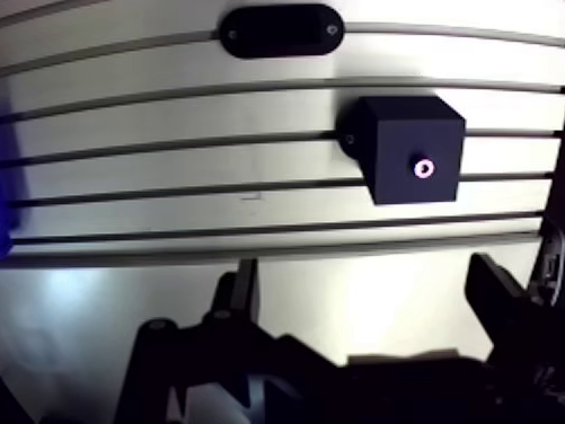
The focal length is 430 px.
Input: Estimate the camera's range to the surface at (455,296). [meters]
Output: 0.493 meters
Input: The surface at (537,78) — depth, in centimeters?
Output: 36.4 centimeters
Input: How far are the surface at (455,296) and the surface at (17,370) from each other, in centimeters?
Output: 65.4 centimeters
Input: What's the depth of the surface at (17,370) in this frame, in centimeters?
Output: 56.1 centimeters
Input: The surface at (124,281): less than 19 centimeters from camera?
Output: nope
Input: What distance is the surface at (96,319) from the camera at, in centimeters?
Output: 50.0 centimeters
